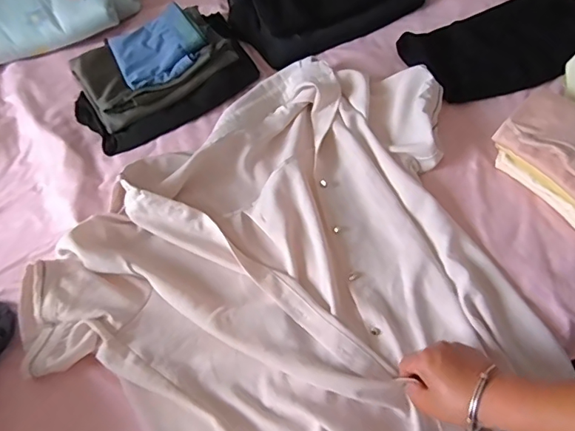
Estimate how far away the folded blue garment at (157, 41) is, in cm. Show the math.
Edge pixels: (123, 78), (205, 31)
True span: about 15.9 cm
Span in pixels = sqrt((205 - 123)^2 + (78 - 31)^2) = 95 px
Focal length: about 480 px
Depth = focal length * true span / span in pixels = 480 * 15.9 / 95 = 80.3 cm
